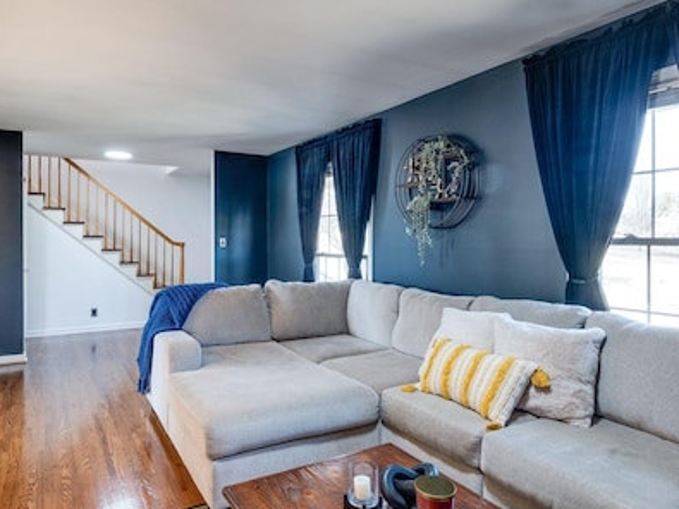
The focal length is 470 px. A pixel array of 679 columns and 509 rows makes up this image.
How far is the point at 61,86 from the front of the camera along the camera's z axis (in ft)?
10.2

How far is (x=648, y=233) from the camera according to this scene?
2.61m

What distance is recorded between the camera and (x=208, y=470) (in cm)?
213

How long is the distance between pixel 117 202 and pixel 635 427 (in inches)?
267

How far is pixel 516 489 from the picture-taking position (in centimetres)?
189

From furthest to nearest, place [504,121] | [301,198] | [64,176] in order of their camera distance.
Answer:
[64,176]
[301,198]
[504,121]

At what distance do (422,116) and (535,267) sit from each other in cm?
148

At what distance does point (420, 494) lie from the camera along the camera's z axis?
4.07ft

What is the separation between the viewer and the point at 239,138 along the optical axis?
4953 mm

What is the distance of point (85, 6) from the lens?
6.82 ft

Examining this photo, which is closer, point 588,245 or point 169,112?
point 588,245

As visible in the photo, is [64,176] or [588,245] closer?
[588,245]

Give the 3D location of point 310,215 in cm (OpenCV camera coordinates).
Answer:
(-34, -42, 507)

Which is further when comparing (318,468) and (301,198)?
(301,198)

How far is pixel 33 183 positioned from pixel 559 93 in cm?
663

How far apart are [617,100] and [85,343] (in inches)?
222

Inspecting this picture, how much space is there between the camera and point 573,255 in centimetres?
271

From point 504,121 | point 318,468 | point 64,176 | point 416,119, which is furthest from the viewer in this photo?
point 64,176

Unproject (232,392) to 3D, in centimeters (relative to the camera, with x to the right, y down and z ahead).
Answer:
(-54, 69, 233)

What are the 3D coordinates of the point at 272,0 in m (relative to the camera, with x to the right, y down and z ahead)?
(-0.32, -1.17, 2.13)

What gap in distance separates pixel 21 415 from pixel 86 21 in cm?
270

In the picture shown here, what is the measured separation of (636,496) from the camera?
1.60 meters

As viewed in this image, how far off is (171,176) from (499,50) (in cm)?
584
